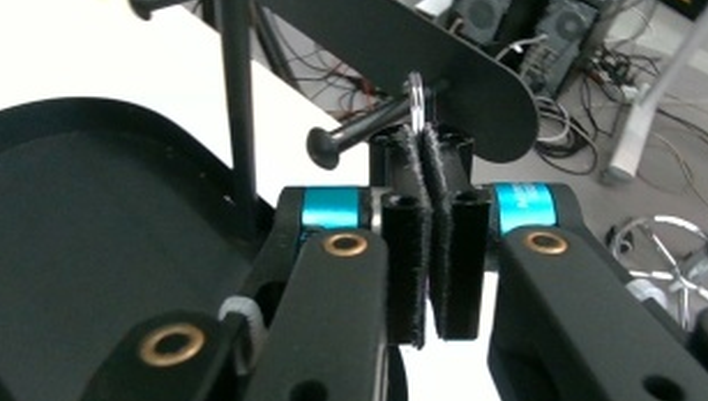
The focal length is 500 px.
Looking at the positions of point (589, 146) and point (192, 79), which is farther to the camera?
point (589, 146)

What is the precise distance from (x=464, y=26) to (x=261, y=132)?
3.796ft

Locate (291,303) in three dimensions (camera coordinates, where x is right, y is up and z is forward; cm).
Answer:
(-0.8, -1.3, 6.4)

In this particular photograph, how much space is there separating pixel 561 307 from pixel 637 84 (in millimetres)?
1899

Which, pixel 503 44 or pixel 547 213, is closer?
pixel 547 213

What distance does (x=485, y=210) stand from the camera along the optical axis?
3.46 inches

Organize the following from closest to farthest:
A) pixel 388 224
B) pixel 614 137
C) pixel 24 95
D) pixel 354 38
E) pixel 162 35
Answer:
pixel 388 224 < pixel 354 38 < pixel 24 95 < pixel 162 35 < pixel 614 137

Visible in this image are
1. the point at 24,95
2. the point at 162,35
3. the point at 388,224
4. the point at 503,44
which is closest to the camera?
the point at 388,224

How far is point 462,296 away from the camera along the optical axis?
9.4 cm

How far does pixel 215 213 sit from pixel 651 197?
4.513 ft

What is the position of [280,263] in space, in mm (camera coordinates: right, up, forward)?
(-12, -10, 82)

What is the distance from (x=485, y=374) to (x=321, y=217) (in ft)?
0.69

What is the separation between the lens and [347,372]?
0.05 metres

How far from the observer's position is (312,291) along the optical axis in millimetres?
67

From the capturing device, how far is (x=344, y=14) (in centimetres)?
15.2

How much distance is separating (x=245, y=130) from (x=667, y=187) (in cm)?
148.5

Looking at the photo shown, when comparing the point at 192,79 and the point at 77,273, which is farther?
the point at 192,79

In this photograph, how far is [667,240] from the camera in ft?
4.00

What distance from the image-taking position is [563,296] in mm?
63

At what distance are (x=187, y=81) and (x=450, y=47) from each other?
30.2cm

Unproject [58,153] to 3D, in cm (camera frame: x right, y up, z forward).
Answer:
(-18.3, 3.0, 31.8)

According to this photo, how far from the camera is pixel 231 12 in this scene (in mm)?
190

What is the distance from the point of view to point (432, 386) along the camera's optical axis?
0.26 meters
